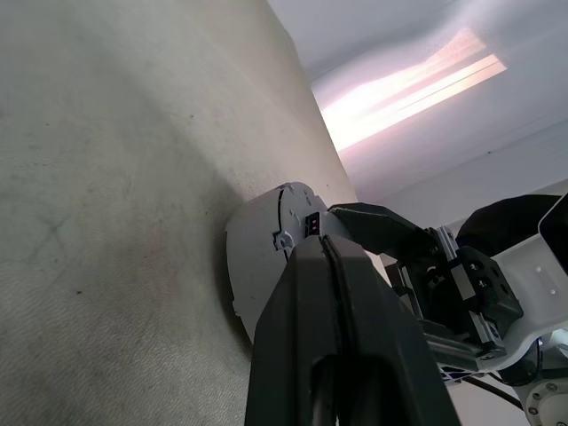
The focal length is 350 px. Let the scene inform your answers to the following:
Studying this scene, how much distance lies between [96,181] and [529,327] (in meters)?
0.189

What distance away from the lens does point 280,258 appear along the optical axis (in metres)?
0.129

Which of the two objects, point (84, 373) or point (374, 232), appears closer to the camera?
point (84, 373)

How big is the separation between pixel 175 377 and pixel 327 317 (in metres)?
0.070

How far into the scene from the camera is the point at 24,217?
8.8cm

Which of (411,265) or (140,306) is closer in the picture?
(140,306)

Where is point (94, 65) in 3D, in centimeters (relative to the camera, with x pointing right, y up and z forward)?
(-7.4, 5.8, 13.5)

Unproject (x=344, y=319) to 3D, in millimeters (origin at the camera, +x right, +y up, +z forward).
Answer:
(11, -19, 64)

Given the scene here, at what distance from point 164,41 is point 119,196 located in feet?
0.411

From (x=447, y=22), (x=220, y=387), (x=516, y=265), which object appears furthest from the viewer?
(x=447, y=22)

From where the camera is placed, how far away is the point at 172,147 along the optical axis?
0.529 feet

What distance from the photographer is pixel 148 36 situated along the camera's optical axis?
186 millimetres

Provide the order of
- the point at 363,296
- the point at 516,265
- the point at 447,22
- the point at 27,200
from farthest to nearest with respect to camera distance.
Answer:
the point at 447,22, the point at 516,265, the point at 27,200, the point at 363,296

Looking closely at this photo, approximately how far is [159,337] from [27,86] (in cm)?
8.6

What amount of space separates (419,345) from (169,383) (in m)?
0.079

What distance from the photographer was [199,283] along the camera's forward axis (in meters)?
0.135

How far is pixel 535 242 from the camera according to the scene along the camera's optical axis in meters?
0.174

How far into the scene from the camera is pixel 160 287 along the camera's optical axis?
4.61 inches

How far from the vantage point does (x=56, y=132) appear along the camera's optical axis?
10.7 centimetres

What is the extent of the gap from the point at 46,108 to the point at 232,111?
0.506 feet

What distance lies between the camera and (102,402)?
0.086 metres

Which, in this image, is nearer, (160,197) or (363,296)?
(363,296)

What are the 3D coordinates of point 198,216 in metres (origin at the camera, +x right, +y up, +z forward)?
(-0.038, -0.001, 0.155)
